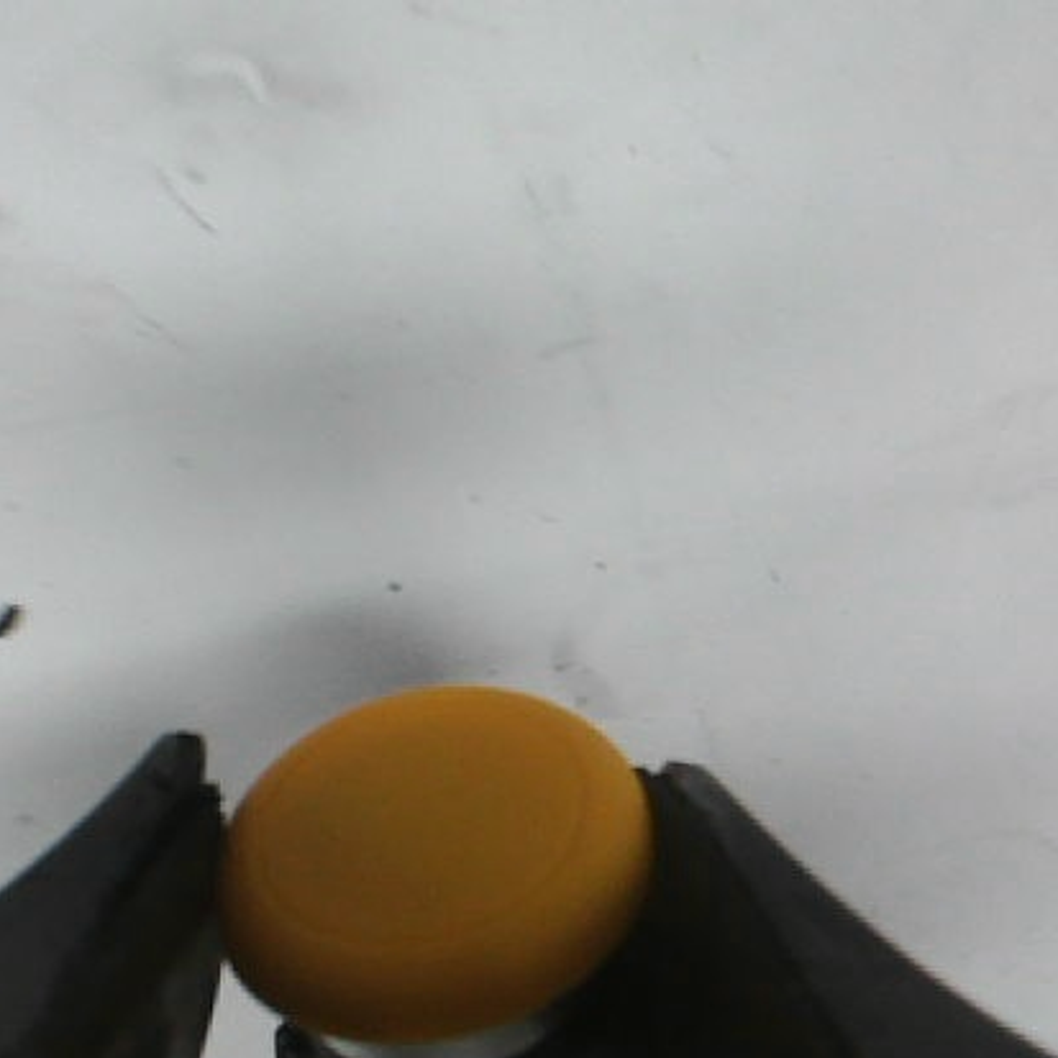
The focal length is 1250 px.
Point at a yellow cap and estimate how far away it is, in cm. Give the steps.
Location: (439, 859)
Endpoints: (224, 864), (649, 864)
Apparent size = 649 - 224 = 425 px
Physical size ≈ 3.7 cm
Depth = focal length × physical size / apparent size = 1250 × 3.7 / 425 = 10.9 cm
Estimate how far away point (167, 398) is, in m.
0.193
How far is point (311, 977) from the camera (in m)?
0.102
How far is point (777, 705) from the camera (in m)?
0.208
